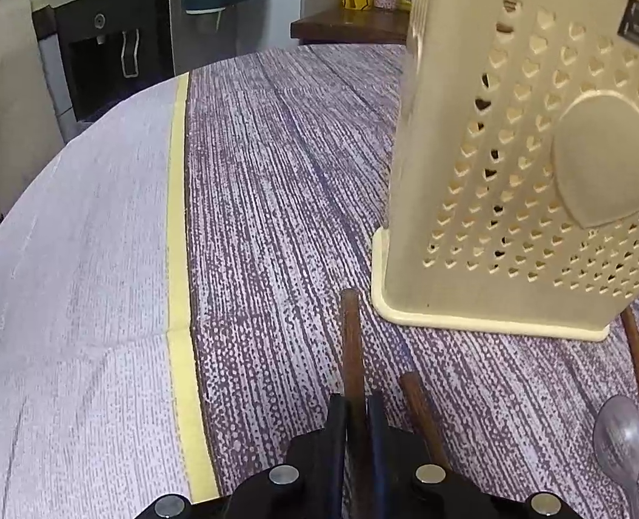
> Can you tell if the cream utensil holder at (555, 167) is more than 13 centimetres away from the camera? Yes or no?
no
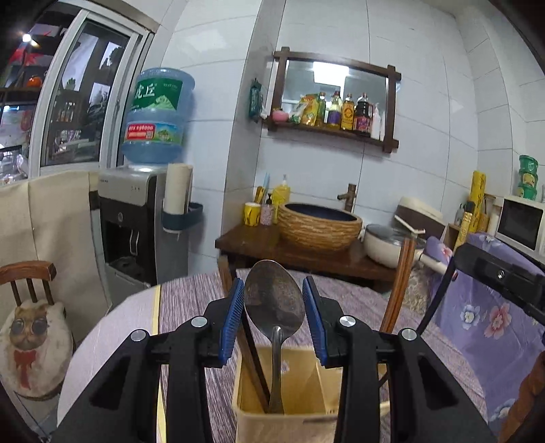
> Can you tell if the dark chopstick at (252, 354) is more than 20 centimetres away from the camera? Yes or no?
no
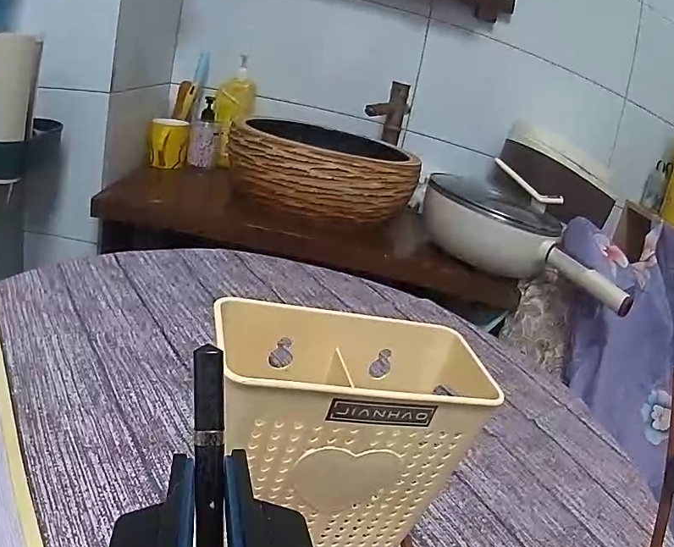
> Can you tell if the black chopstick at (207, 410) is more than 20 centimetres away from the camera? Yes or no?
no
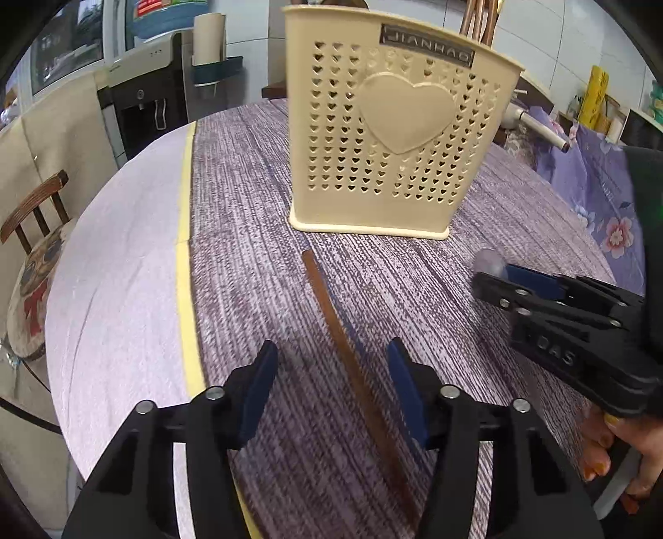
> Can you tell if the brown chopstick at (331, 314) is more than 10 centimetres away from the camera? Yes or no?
yes
